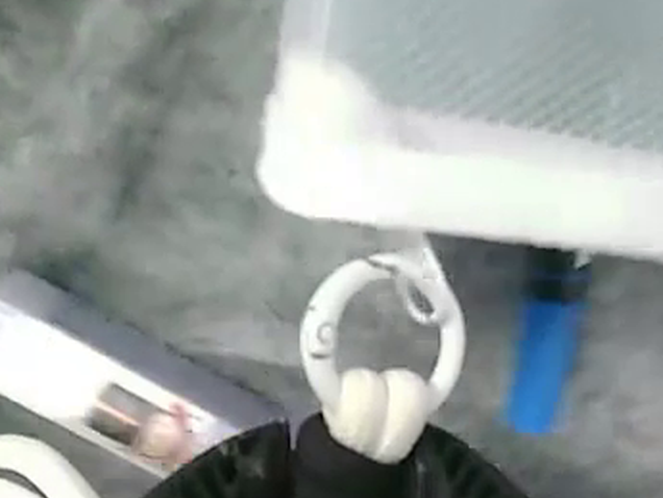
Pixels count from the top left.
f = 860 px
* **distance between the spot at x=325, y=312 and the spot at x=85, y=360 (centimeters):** 5
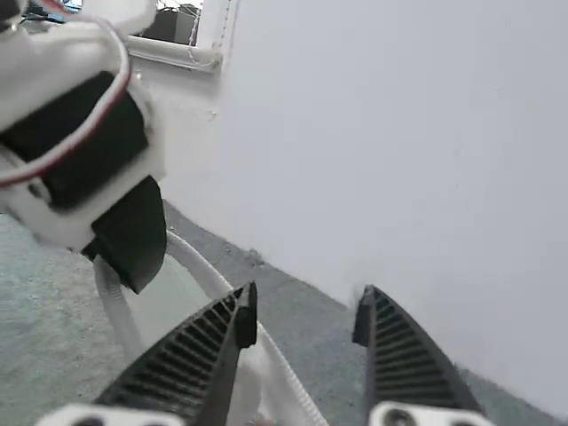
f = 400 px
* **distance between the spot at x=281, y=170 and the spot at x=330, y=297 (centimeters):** 18
